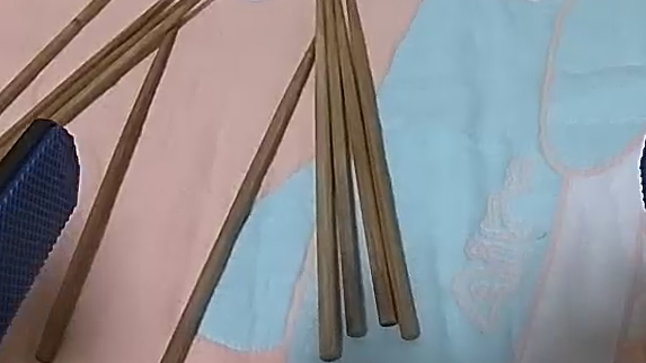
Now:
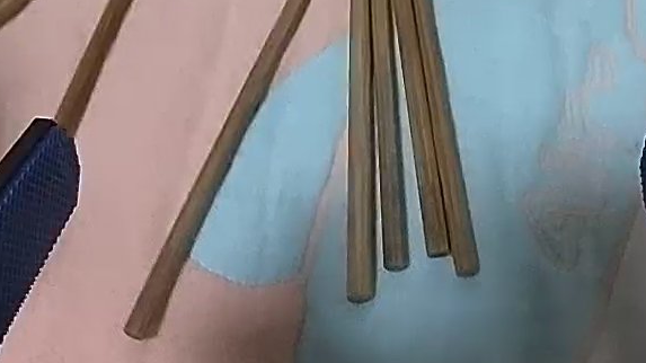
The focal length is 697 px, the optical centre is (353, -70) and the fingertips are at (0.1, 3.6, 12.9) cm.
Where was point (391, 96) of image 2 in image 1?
[349, 204]
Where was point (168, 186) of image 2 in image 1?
[177, 279]
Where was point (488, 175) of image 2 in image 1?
[426, 263]
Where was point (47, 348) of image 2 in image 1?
out of view
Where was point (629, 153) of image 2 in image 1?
[540, 242]
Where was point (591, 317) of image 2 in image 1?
out of view
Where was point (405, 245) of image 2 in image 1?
[362, 317]
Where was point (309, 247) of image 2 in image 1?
[289, 321]
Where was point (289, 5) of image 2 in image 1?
[267, 136]
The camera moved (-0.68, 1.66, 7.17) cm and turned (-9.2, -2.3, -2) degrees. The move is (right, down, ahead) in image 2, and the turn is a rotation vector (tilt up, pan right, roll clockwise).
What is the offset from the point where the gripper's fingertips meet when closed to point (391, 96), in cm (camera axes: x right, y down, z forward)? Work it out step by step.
Same point in image 1: (349, 204)
Lens distortion: too large to triangulate
Estimated depth ≈ 24.6 cm
Right of the camera ≈ 1.4 cm
Down from the camera ≈ 6.0 cm
Offset = (right, down, depth) − fingertips = (1.4, 6.0, 24.6) − (0.1, 3.6, 12.9) = (1.3, 2.4, 11.7) cm
Between the fingers? no
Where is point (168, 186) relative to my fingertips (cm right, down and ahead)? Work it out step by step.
Same point in image 1: (177, 279)
Lens distortion: too large to triangulate
Estimated depth ≈ 21.9 cm
Right of the camera ≈ -6.3 cm
Down from the camera ≈ 8.7 cm
Offset = (right, down, depth) − fingertips = (-6.3, 8.7, 21.9) − (0.1, 3.6, 12.9) = (-6.4, 5.1, 9.0) cm
Between the fingers? no
